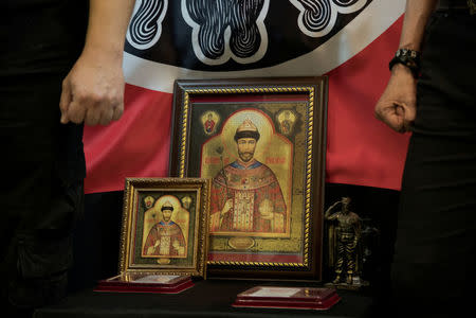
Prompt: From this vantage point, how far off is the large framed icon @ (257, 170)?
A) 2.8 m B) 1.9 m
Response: B)

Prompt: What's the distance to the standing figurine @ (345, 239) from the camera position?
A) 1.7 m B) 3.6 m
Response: A)

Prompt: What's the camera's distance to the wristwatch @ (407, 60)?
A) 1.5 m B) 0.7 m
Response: A)

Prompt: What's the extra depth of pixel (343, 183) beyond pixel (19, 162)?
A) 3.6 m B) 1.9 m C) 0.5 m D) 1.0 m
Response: C)

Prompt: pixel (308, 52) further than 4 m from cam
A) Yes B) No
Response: B)

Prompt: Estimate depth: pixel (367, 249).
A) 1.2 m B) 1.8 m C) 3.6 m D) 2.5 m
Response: B)

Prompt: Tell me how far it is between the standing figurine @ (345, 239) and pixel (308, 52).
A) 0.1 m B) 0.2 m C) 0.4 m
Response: C)

